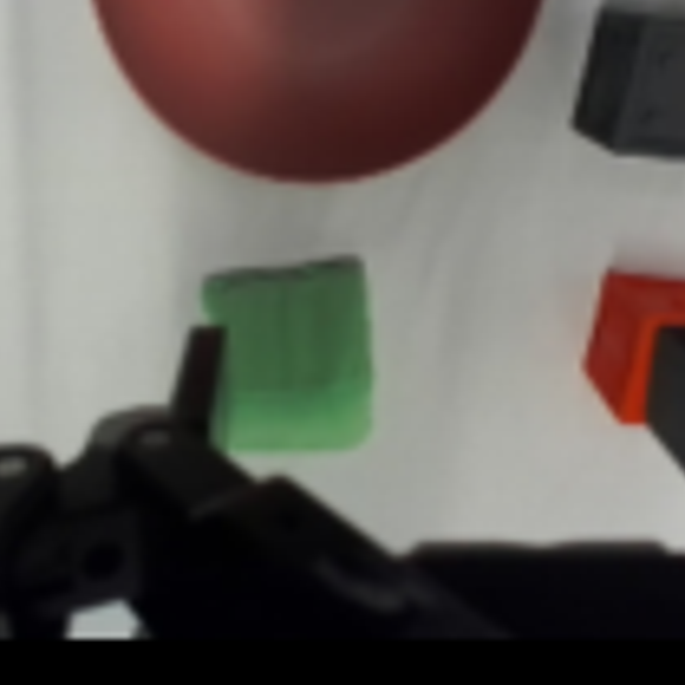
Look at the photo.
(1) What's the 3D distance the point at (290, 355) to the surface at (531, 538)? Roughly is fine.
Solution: ~196 millimeters.
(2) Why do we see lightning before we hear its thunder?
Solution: Light travels much faster through air than sound does.
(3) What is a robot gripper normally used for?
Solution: Grasping and moving objects
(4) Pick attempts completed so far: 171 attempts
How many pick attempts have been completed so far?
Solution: 171 attempts have been completed so far.
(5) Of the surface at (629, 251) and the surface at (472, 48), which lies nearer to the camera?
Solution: The surface at (472, 48).
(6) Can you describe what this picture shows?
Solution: A black robot gripper reaches over a pale surface holding a green block-like object, a large shiny dark red round object, a red block and a dark grey block.
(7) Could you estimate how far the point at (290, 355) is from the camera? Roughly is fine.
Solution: ~379 millimeters.
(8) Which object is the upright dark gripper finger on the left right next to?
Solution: The green block-like object
